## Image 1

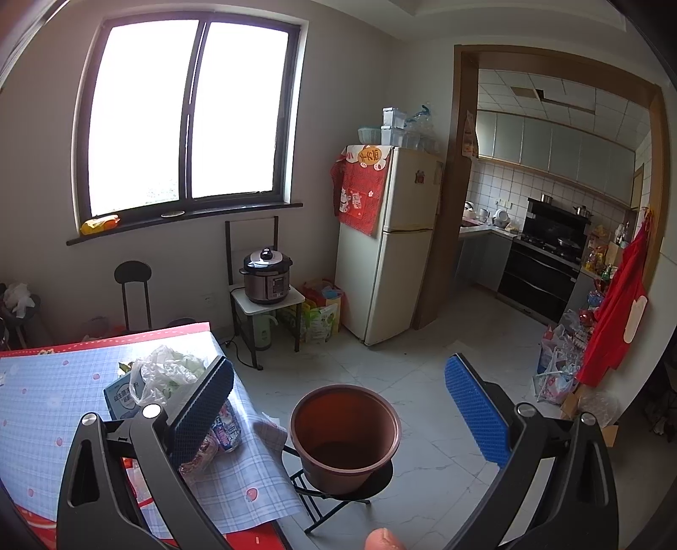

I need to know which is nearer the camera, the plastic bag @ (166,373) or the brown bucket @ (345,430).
the plastic bag
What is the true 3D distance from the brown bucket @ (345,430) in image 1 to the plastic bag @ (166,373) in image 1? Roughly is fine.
52 centimeters
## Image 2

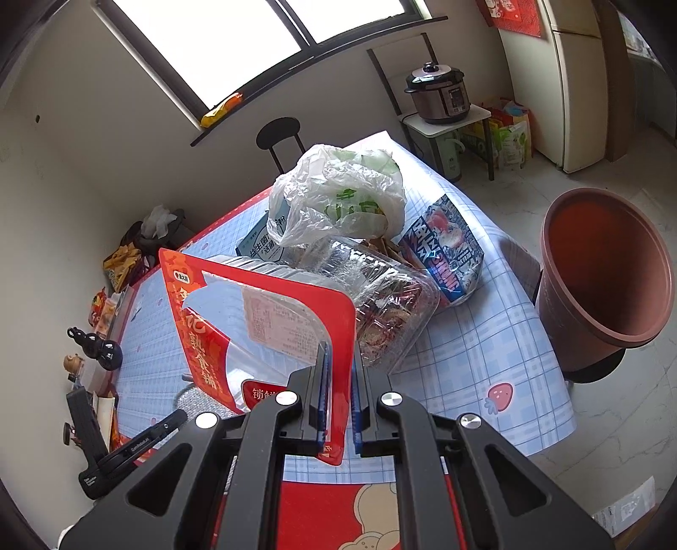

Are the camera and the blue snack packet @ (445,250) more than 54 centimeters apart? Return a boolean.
false
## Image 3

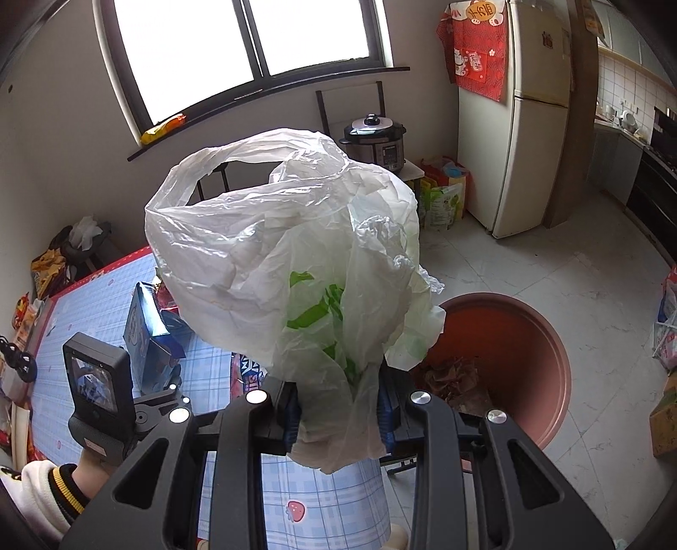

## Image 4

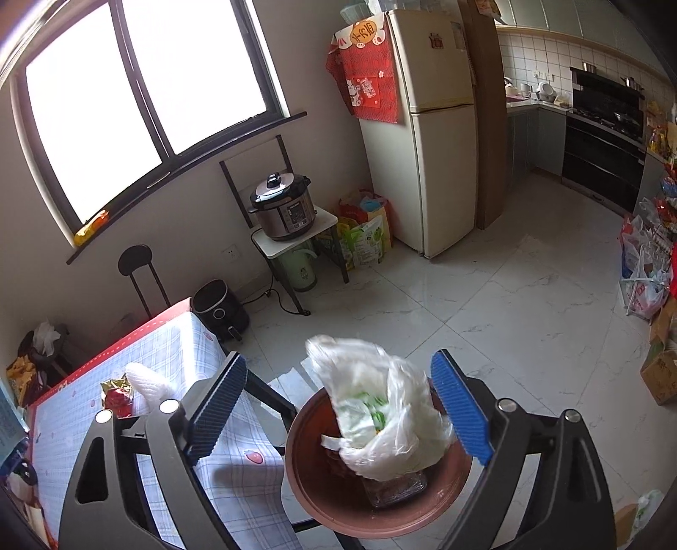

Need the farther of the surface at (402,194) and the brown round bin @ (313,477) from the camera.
the surface at (402,194)
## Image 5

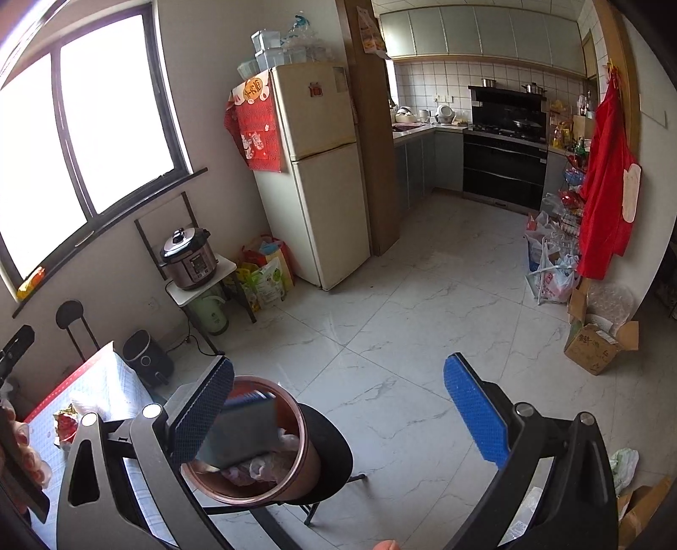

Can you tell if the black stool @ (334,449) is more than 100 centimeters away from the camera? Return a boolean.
false
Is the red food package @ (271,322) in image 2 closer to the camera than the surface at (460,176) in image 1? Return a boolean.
true
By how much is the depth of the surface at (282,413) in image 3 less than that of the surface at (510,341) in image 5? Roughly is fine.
108 centimeters
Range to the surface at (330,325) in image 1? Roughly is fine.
187 centimeters
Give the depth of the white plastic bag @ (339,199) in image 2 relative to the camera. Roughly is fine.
29 centimeters
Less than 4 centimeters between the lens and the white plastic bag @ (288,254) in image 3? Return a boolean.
false
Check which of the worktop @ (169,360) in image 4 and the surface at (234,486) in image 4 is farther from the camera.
the worktop @ (169,360) in image 4
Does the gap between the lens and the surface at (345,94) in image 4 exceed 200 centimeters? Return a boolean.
false
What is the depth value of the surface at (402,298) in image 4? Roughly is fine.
136 centimeters
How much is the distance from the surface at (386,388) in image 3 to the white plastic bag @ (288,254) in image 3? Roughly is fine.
5 centimeters
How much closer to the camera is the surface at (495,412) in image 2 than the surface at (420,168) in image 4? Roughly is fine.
94 centimeters
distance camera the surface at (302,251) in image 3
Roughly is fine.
8 centimeters
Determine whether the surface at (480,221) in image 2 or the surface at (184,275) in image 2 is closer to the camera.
the surface at (184,275) in image 2
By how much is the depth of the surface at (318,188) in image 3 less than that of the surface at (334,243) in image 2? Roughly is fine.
18 centimeters
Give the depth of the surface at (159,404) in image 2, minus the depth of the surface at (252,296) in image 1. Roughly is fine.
-104 centimeters
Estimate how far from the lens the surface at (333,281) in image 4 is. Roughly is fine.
156 centimeters
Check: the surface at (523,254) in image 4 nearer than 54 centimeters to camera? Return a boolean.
false
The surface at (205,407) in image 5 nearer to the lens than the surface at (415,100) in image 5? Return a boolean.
true
